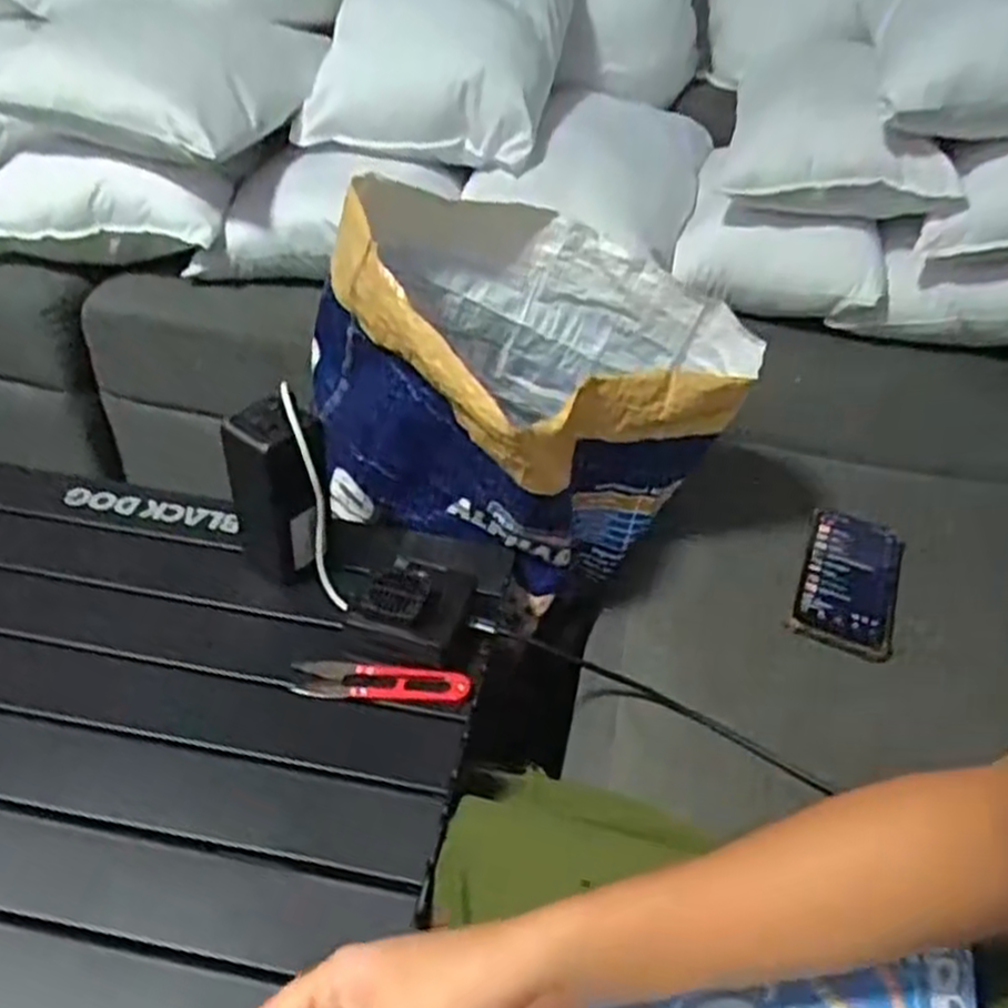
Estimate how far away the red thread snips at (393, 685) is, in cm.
60.4
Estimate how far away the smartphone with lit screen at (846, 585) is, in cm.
75.7
